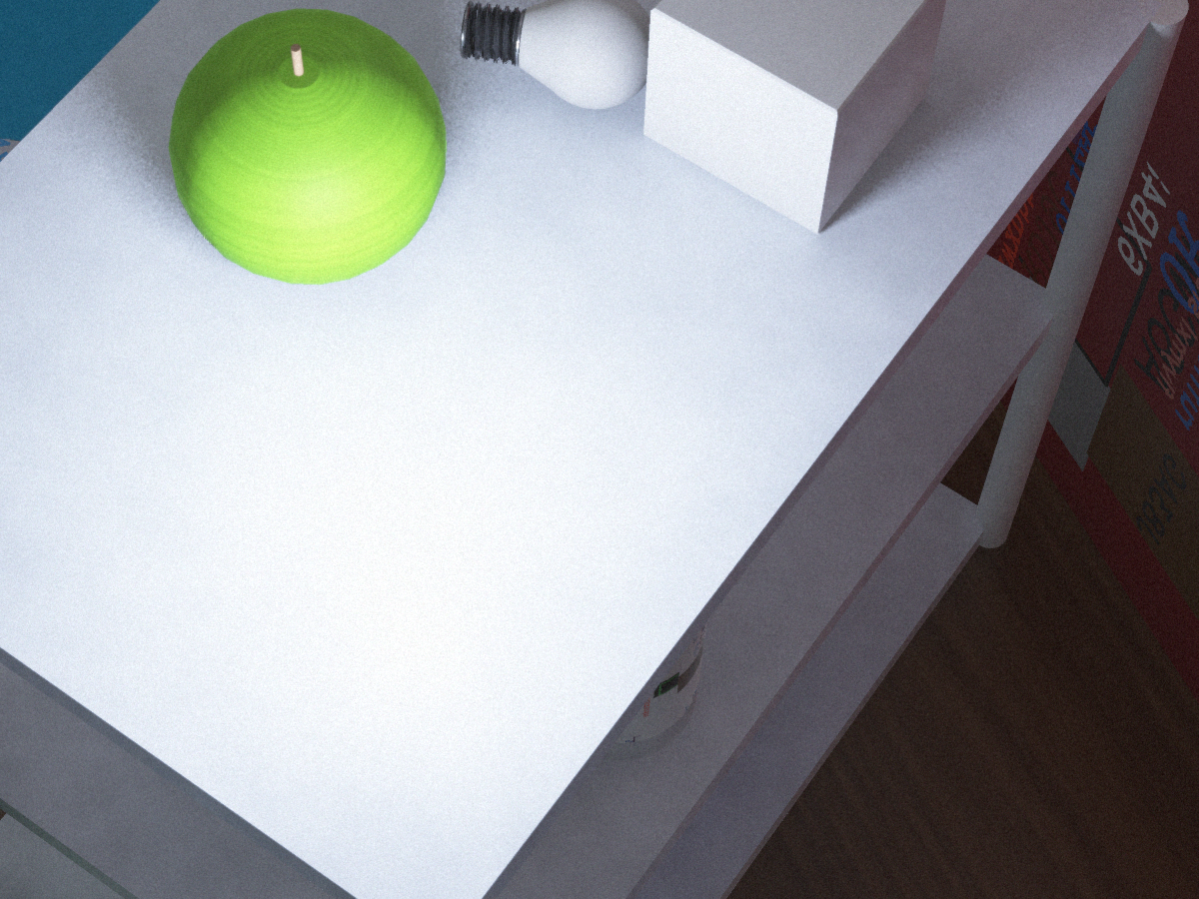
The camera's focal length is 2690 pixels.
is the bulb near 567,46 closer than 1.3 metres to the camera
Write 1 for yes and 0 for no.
1
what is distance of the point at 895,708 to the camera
1.062 metres or so.
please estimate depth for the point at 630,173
0.761 metres from the camera.
